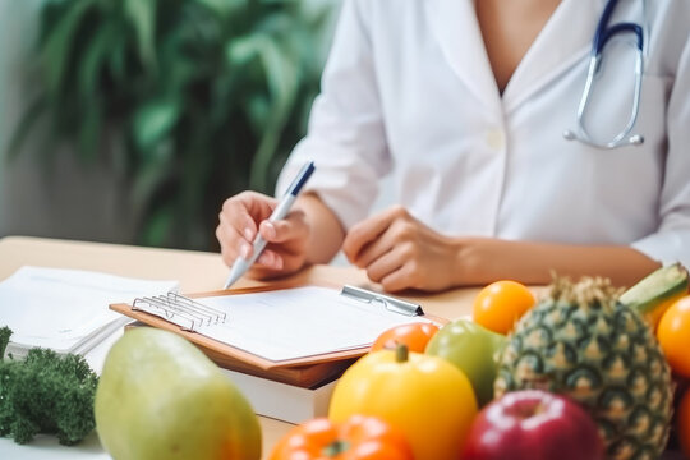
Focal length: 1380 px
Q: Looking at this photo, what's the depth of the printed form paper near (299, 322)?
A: 50.6 inches
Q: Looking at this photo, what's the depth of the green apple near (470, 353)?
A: 40.5 inches
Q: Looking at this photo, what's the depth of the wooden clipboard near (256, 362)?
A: 44.2 inches
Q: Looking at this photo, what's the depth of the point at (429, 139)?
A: 71.1 inches
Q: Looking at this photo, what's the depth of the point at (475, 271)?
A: 61.7 inches
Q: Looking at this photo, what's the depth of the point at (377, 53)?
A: 73.2 inches
